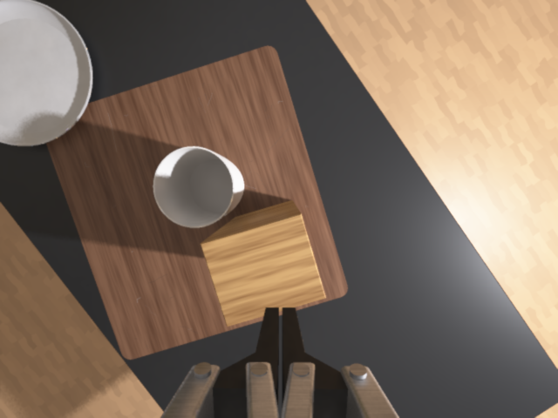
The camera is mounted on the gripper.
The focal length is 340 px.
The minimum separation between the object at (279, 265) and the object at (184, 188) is 0.4 inches.
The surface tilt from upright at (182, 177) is 3 deg.
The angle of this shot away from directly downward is 4 deg.
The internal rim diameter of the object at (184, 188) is 3.3 inches.
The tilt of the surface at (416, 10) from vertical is 90 deg.
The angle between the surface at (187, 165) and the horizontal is 88 deg.
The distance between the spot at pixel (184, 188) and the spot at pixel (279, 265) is 9.5 inches.
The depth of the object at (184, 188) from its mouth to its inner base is 5.0 inches.
